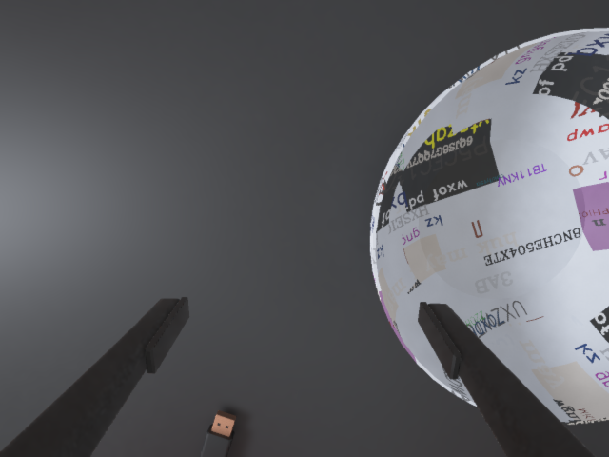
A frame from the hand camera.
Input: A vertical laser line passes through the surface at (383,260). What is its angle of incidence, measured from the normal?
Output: 63°.
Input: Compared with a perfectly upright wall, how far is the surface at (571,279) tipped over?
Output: 52°.
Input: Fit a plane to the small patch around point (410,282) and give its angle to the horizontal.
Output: 46°.
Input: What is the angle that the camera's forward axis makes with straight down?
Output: 10°.
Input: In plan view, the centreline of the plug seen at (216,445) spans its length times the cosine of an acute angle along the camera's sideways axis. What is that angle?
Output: 72°.
